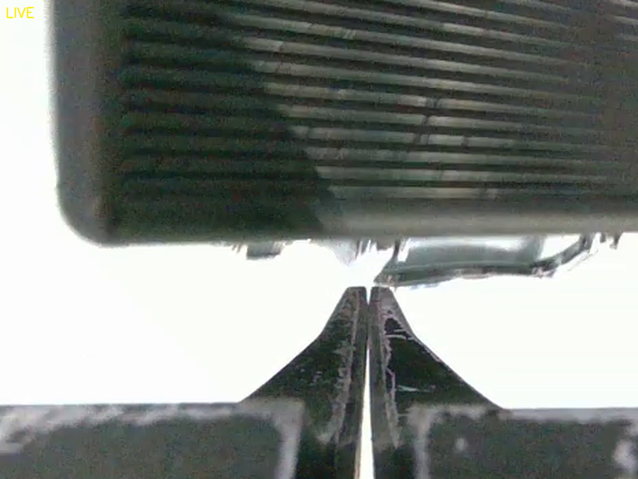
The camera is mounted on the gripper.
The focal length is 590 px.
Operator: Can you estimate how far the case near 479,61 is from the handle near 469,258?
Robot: 4.3 inches
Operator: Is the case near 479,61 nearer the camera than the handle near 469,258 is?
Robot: Yep
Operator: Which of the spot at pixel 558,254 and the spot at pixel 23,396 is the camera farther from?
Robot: The spot at pixel 558,254
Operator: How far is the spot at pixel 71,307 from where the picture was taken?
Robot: 8.1 inches
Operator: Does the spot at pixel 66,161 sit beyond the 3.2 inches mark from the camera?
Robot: Yep
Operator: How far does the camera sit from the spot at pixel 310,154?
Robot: 6.0 inches
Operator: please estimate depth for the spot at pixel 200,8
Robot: 5.3 inches
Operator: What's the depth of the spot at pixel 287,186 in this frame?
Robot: 6.0 inches
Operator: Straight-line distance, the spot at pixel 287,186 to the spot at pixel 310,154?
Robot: 0.4 inches
